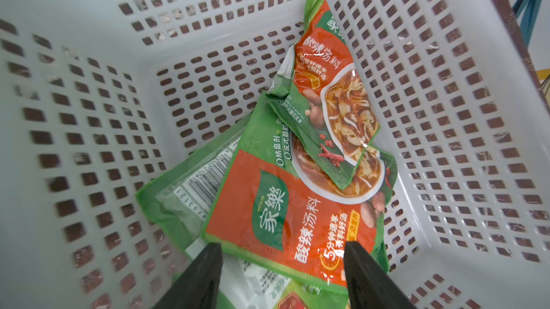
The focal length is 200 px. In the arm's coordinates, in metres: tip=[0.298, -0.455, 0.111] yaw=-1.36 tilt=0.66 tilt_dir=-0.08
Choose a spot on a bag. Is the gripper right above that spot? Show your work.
Bag: pixel (283, 219)
Going straight down, the gripper lands at: (267, 223)
Error right in the image ≈ 0.013 m
Error up in the image ≈ 0.001 m
Image right, in the arm's axes = (cos(yaw), sin(yaw)) = (cos(-1.36), sin(-1.36)) = (0.209, -0.978)
Image up, in the arm's axes = (-sin(yaw), cos(yaw)) = (0.978, 0.209)
Move = error right * image right + error up * image up = 0.013 * (0.209, -0.978) + 0.001 * (0.978, 0.209) = (0.004, -0.013) m
Target = tip + move = (0.298, -0.455) + (0.004, -0.013) = (0.302, -0.468) m
Length of the move = sqrt(0.004^2 + (-0.013)^2) = 0.014 m
Lined up (within 0.02 m)? 0.014 < 0.02, so yes
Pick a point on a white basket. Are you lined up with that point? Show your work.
White basket: pixel (478, 238)
Going straight down, the gripper lands at: (267, 223)
Error right in the image ≈ 0.176 m
Error up in the image ≈ -0.018 m
Image right, in the arm's axes = (cos(yaw), sin(yaw)) = (cos(-1.36), sin(-1.36)) = (0.209, -0.978)
Image up, in the arm's axes = (-sin(yaw), cos(yaw)) = (0.978, 0.209)
Move = error right * image right + error up * image up = 0.176 * (0.209, -0.978) + (-0.018) * (0.978, 0.209) = (0.019, -0.176) m
Target = tip + move = (0.298, -0.455) + (0.019, -0.176) = (0.317, -0.631) m
Length of the move = sqrt(0.019^2 + (-0.176)^2) = 0.177 m
Lined up (within 0.02 m)? 0.177 >= 0.02, so no
